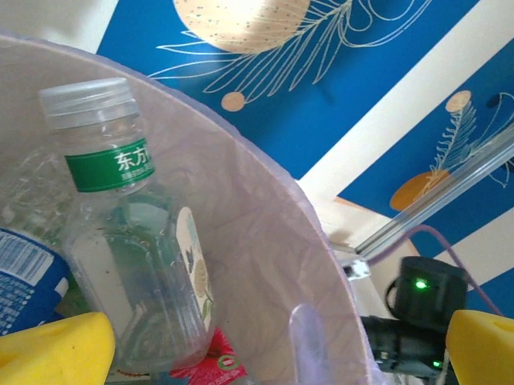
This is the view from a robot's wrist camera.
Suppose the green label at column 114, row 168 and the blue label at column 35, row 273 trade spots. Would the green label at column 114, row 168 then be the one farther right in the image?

No.

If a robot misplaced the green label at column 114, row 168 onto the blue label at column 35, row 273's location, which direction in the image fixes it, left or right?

Right.

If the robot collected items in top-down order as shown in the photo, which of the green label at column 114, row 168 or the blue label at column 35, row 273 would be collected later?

The blue label.

